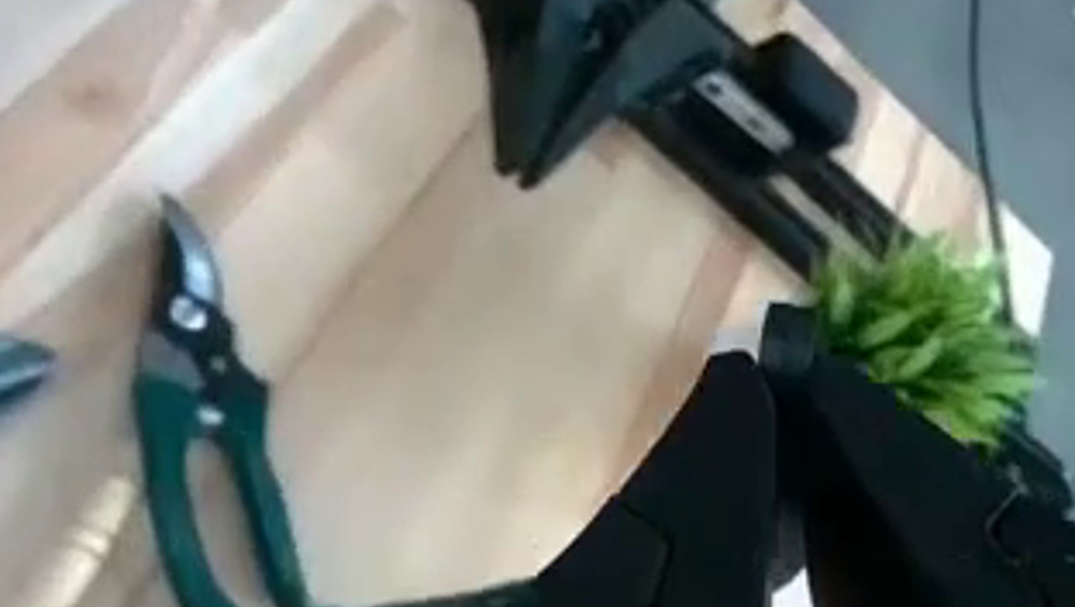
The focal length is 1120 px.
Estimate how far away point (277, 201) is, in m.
0.459
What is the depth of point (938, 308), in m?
0.473
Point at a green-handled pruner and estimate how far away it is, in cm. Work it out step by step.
Location: (201, 391)
Endpoints: (140, 439), (266, 402)
Size in the image = √((266 − 140)² + (439 − 402)²) = 131 px
True size ≈ 4.4 cm
Distance = focal length × true size ÷ size in the image = 1120 × 4.4 ÷ 131 = 37.6 cm
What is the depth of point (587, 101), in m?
0.324
